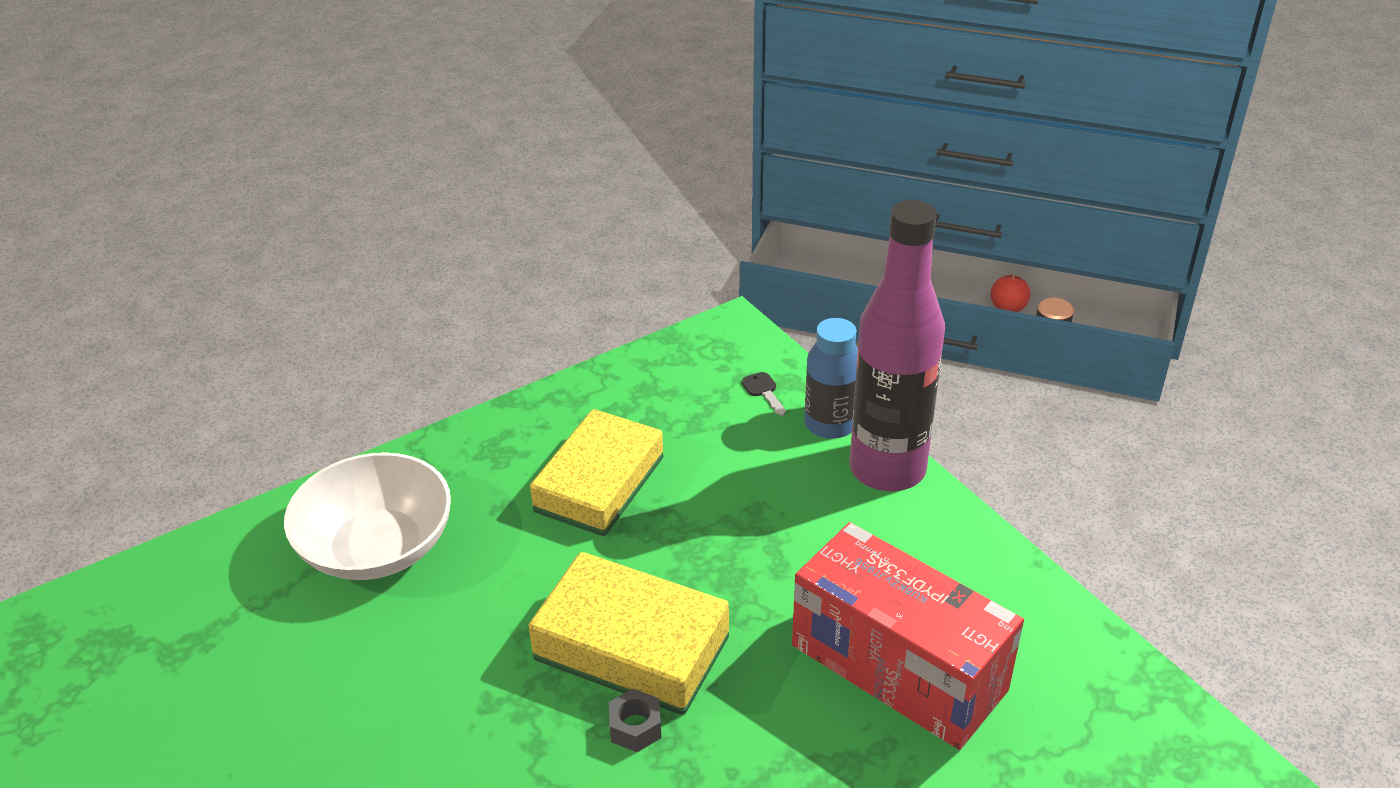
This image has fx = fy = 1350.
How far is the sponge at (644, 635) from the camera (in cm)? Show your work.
Physical span ≈ 11.9 cm
Edges: (547, 599), (714, 662)
Span in the image = √((714 − 547)² + (662 − 599)²) = 178 px
Depth = focal length × physical span ÷ span in the image = 1350 × 11.9 ÷ 178 = 90.3 cm
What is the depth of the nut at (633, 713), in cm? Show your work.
Physical span ≈ 3.9 cm
Edges: (632, 689), (637, 751)
Span in the image = √((637 − 632)² + (751 − 689)²) = 62 px
Depth = focal length × physical span ÷ span in the image = 1350 × 3.9 ÷ 62 = 84.9 cm
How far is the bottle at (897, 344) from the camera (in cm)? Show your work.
Physical span ≈ 5.7 cm
Edges: (859, 342), (941, 348)
Span in the image = √((941 − 859)² + (348 − 342)²) = 82 px
Depth = focal length × physical span ÷ span in the image = 1350 × 5.7 ÷ 82 = 93.8 cm
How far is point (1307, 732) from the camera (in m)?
1.962
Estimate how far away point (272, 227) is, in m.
3.023
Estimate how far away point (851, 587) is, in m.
0.857
